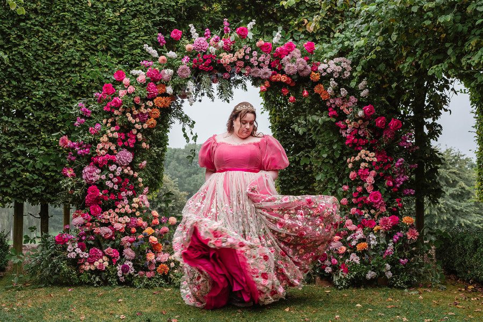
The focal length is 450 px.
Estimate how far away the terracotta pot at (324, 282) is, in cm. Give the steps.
Opposite edges: (315, 280), (332, 284)
Real span: about 22.6 cm
Span in pixels = sqrt((332 - 315)^2 + (284 - 280)^2) = 17 px
Distance = focal length * real span / span in pixels = 450 * 22.6 / 17 = 598.2 cm
